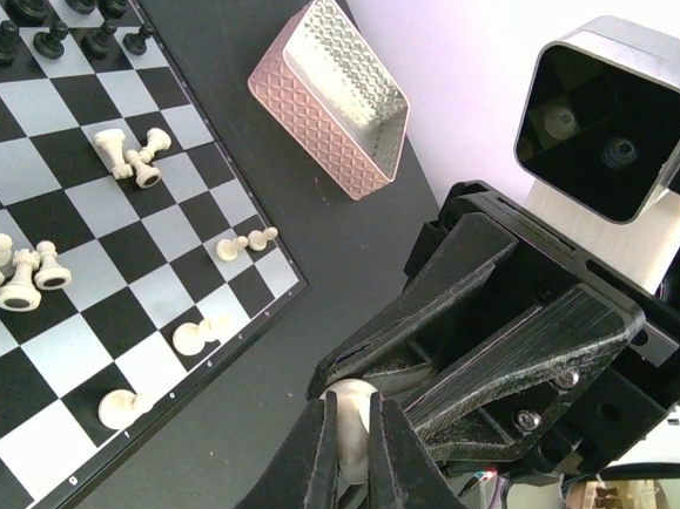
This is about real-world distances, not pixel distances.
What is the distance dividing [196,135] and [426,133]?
0.45 metres

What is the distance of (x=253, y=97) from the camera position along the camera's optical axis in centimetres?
43.7

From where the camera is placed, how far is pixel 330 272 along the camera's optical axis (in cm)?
44.0

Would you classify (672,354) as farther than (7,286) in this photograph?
No

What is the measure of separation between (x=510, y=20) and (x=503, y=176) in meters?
0.21

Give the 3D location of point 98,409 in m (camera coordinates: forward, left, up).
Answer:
(0.235, 0.124, -0.080)

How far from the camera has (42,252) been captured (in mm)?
234

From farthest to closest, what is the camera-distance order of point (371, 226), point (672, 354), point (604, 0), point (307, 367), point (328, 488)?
point (604, 0) → point (371, 226) → point (307, 367) → point (672, 354) → point (328, 488)

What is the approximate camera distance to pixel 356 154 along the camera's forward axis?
46.3cm

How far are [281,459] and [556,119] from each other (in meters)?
0.11

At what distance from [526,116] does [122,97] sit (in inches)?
10.75

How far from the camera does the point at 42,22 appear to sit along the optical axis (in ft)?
0.93

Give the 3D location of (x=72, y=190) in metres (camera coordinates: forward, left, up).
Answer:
(0.263, 0.151, 0.036)

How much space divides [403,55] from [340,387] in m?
0.69

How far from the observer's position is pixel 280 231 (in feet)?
1.33

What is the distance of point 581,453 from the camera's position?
153mm

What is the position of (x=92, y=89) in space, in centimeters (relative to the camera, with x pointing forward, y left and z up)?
(29.4, 15.6, 10.4)

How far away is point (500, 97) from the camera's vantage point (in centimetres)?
64.7

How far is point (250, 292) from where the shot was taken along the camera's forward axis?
33.7 centimetres

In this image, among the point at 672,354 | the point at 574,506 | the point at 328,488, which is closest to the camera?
the point at 328,488

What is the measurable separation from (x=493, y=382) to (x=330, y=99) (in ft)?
1.60

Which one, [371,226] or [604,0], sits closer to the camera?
[371,226]
